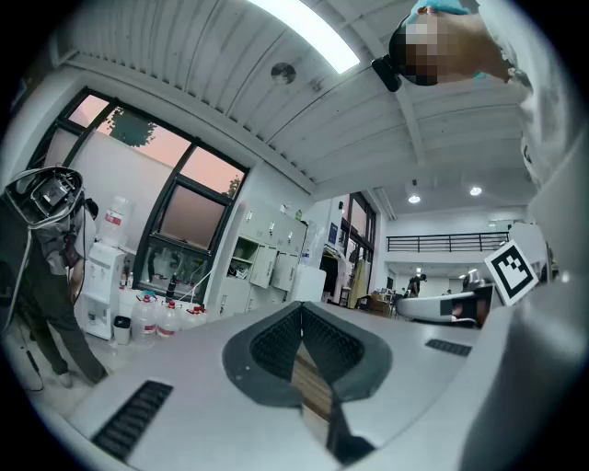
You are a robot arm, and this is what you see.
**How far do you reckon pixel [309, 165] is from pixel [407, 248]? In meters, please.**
Close to 6.159 meters.

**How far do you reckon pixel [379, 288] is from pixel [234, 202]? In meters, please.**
Close to 6.589 meters.

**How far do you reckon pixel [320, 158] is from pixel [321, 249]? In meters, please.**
Close to 1.445 meters.

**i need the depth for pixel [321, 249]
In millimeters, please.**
It's roughly 2151 millimeters from the lens.

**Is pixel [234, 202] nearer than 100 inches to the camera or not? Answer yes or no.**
Yes

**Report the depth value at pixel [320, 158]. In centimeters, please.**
Somewhere near 202.3 centimeters.

